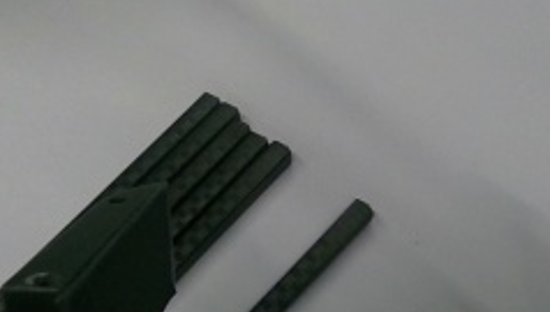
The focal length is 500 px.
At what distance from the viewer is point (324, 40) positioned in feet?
0.523

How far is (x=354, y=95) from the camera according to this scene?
0.148m

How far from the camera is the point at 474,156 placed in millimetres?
135

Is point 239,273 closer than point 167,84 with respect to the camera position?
Yes

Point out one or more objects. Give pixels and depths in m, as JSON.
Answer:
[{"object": "single loose chopstick", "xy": [276, 301], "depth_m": 0.118}]

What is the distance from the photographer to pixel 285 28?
163 mm

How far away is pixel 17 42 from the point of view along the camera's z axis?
168 millimetres

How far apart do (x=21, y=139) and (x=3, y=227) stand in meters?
0.027

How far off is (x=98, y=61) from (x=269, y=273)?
8.7 centimetres

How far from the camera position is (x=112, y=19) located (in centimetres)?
17.0

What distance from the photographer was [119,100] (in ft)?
0.503

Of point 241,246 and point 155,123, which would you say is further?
point 155,123

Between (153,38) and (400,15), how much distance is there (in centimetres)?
8.0

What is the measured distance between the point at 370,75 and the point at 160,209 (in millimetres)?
87

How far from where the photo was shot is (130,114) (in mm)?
150

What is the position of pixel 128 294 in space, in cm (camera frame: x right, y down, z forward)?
(-2.1, 2.1, 7.6)

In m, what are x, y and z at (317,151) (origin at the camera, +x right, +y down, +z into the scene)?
(0.012, -0.001, 0.139)
